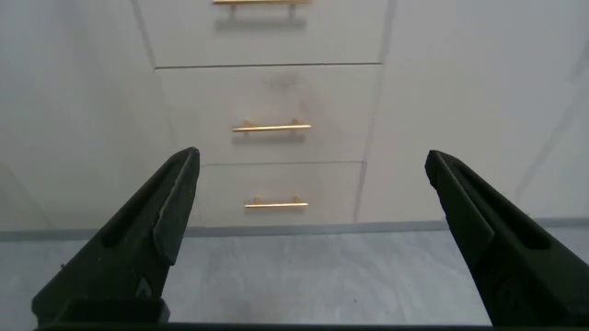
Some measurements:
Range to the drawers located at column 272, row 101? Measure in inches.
Close to 22.0 in.

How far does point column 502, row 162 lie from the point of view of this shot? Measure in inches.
Around 27.0 in.

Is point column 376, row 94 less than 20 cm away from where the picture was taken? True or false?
false

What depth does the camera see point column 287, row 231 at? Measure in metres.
It's roughly 0.875 m from the lens.

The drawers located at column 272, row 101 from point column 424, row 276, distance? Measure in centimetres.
It comes to 61.4 cm.

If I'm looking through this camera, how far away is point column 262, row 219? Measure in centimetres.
Roughly 77.3 cm from the viewpoint.

